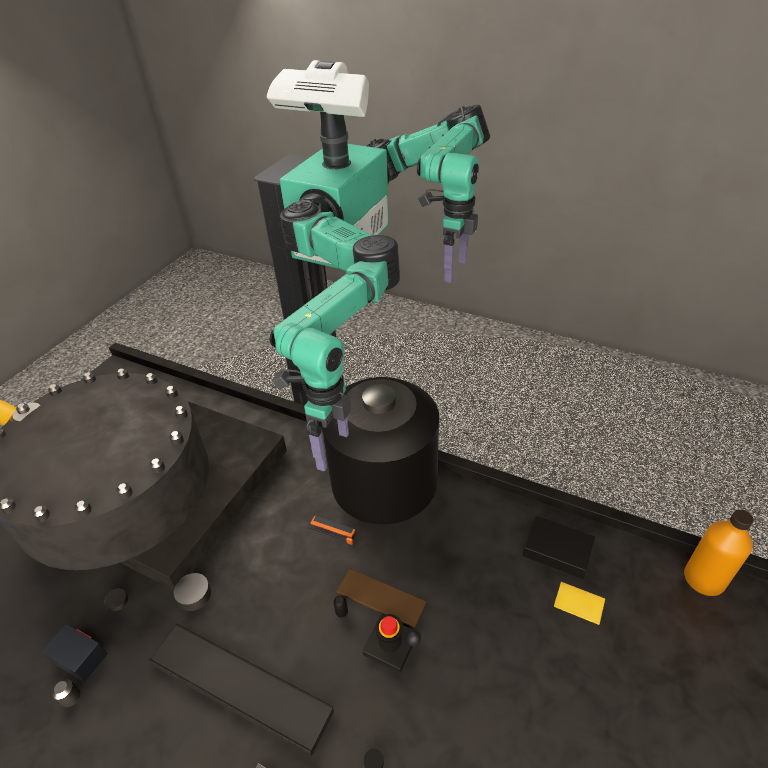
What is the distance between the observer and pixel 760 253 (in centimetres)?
243.0

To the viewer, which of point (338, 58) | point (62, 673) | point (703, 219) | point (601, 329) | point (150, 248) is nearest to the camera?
point (62, 673)

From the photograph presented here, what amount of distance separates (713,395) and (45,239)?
132.28 inches

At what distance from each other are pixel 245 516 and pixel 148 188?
2794 mm

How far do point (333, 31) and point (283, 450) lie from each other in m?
2.08

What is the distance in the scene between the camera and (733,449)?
2.50m

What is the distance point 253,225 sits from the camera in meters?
3.61

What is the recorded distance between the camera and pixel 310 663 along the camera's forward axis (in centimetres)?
112.8

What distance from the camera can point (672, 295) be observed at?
270.8 cm

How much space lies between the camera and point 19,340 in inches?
118.97

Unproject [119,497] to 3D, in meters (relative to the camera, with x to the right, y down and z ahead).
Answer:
(-0.520, 0.223, 1.158)

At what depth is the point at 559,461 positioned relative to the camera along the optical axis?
249.0 centimetres

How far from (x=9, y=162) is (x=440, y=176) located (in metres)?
2.47

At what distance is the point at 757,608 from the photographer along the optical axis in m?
1.17

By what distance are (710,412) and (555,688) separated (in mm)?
2013

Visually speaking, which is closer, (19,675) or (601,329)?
(19,675)

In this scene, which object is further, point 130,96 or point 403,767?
point 130,96

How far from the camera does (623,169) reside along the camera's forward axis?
96.95 inches

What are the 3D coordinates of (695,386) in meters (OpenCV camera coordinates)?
(1.475, 0.012, 2.792)

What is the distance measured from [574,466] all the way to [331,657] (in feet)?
5.31

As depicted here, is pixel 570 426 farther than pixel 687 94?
Yes

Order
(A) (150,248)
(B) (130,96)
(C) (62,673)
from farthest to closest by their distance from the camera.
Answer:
(A) (150,248)
(B) (130,96)
(C) (62,673)

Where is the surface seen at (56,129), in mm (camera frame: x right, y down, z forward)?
(-1608, -1250, 2895)
